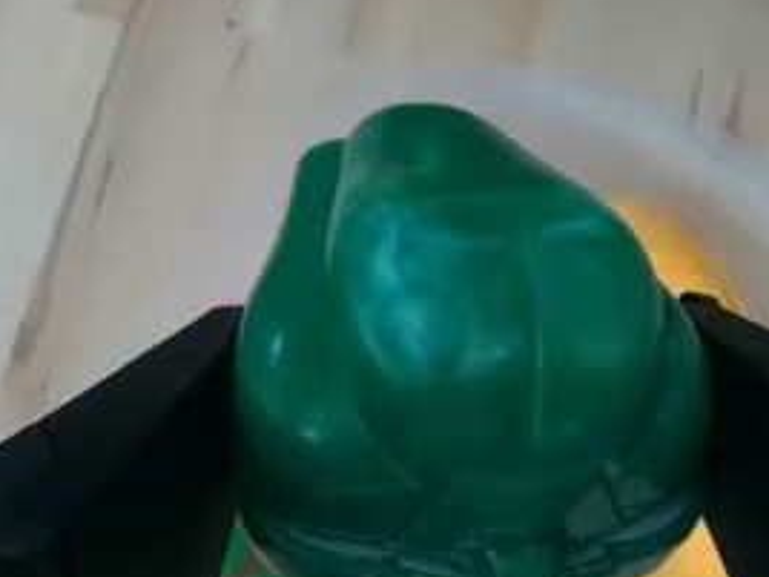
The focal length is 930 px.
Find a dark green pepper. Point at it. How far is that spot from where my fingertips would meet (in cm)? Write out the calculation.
Where the fingertips would meet: at (454, 344), depth ≈ 11.0 cm
Dark green pepper: at (466, 368), depth ≈ 7.7 cm
Forward = object depth - fingertip depth = 7.7 - 11.0 = -3.3 cm
Right of the fingertips ≈ -0.2 cm
Down from the fingertips ≈ -0.4 cm
Total distance = √(forward² + right² + down²) = √((-3.3)² + (-0.2)² + (-0.4)²) = 3.3 cm
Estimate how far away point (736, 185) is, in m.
0.23
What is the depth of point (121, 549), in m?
0.07
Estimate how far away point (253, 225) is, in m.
0.27
